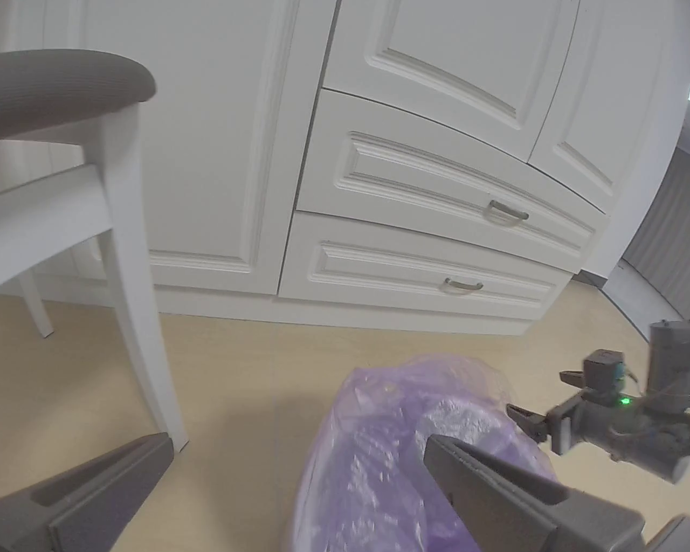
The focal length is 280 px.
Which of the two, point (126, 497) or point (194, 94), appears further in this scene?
point (194, 94)

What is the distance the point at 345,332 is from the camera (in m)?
0.626

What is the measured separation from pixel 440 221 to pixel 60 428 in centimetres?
72.0

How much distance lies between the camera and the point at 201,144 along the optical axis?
341 millimetres

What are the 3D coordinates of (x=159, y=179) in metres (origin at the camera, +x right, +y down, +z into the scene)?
(-0.269, -0.152, 0.350)

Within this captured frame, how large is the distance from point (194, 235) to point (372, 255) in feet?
1.043

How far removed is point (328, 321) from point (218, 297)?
0.800ft

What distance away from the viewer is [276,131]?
359mm

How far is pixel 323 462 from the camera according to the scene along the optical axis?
0.160m

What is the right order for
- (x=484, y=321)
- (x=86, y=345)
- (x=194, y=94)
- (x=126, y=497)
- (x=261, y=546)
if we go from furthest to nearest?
(x=484, y=321)
(x=86, y=345)
(x=194, y=94)
(x=261, y=546)
(x=126, y=497)

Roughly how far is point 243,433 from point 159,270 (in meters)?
0.321

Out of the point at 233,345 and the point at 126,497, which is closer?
the point at 126,497

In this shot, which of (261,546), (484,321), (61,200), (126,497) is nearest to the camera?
(126,497)

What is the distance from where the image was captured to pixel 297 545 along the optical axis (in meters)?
0.113

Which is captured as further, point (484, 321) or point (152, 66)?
point (484, 321)

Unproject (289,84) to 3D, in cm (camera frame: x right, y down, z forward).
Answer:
(-6.4, -25.4, 32.8)

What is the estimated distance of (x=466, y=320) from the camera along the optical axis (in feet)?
2.353

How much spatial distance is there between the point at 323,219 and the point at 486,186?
298mm

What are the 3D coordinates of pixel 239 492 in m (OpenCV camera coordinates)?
(-0.132, 0.292, 0.291)

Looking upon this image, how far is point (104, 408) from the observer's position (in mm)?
302

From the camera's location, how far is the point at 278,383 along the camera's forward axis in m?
0.461

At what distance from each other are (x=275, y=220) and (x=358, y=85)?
235 mm

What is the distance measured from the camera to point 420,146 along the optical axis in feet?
1.360
